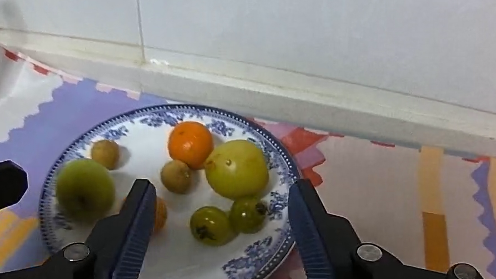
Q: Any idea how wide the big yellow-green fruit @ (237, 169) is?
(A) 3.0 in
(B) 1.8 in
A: B
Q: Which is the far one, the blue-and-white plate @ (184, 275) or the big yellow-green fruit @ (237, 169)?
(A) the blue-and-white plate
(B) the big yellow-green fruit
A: B
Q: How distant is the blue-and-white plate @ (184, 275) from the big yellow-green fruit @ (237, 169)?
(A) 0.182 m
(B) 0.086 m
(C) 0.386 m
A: B
